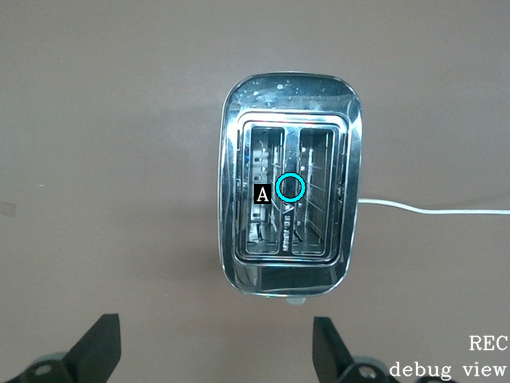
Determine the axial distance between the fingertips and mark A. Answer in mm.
approx. 201 mm
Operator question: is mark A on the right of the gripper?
yes
